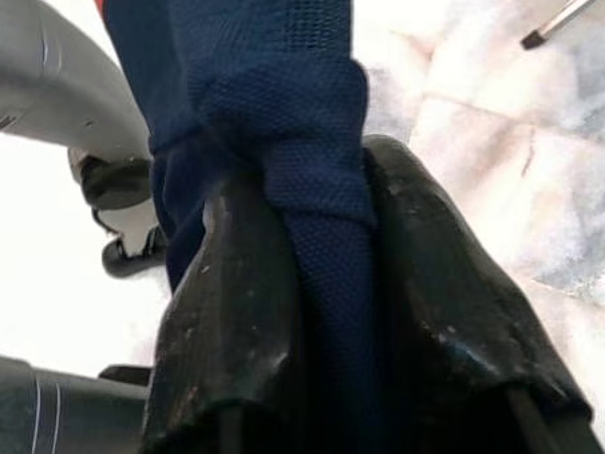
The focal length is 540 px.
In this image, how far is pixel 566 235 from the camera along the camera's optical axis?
2.907ft

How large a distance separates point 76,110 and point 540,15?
95.0cm

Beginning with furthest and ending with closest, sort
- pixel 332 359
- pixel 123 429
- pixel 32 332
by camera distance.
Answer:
pixel 32 332 > pixel 123 429 > pixel 332 359

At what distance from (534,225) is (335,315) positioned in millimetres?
907

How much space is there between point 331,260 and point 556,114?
101.8cm

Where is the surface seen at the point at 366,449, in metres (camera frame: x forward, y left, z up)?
(0.066, -0.008, -0.027)

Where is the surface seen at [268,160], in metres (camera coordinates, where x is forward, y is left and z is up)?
(0.071, 0.004, 0.009)

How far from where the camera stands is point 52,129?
37.8 centimetres

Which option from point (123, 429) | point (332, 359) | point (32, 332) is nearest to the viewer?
point (332, 359)

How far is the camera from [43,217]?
93.1cm

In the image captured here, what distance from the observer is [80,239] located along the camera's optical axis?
91.1 centimetres

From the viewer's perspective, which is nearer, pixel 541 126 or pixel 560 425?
pixel 560 425

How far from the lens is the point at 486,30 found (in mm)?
1026

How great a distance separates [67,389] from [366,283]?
0.929 ft

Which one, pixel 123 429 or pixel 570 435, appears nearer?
pixel 570 435

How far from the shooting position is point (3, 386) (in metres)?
0.26

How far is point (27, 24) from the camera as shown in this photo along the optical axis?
1.046ft

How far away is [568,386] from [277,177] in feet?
0.16

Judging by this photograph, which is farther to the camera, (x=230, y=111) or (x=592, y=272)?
(x=592, y=272)

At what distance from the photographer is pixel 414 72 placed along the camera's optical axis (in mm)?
998

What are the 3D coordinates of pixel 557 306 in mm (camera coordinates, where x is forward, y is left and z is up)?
(846, -391, -121)

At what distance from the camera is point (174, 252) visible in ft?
0.37
